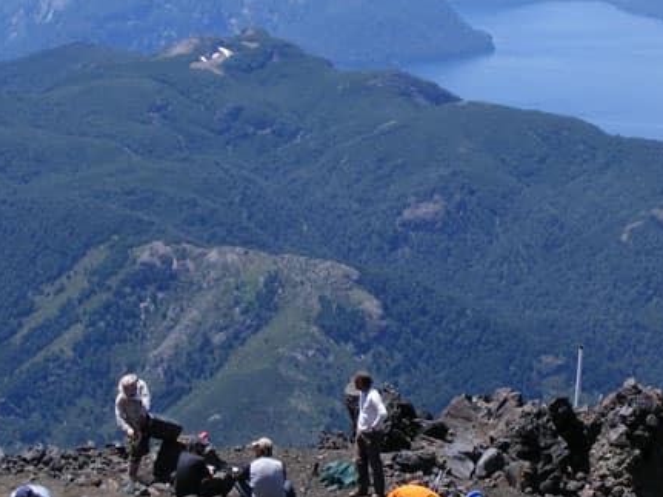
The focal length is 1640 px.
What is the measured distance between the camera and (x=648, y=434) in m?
34.5

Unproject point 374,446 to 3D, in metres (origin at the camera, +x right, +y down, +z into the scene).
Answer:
(0.82, 3.76, 31.26)

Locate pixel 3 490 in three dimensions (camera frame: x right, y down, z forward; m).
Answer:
(-6.24, 4.60, 31.70)

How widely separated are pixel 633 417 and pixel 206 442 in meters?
8.94

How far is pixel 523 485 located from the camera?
33962 mm

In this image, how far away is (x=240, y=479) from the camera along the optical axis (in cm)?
3061

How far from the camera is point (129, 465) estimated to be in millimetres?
32306

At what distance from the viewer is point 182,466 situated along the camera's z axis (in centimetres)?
3072

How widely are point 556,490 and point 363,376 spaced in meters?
5.71

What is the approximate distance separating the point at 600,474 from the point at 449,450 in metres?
3.37

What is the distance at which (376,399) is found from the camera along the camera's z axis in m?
30.5

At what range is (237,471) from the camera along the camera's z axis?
3088 cm

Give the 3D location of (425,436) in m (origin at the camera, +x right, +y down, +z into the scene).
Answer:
(2.16, 4.31, 37.82)

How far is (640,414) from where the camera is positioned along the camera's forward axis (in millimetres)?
34625

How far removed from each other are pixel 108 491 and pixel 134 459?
1148mm

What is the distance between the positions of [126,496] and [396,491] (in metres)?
6.08

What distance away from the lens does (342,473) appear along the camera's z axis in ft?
111

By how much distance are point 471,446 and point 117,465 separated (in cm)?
759

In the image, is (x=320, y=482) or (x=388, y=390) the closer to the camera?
(x=320, y=482)

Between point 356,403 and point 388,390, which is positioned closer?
point 356,403
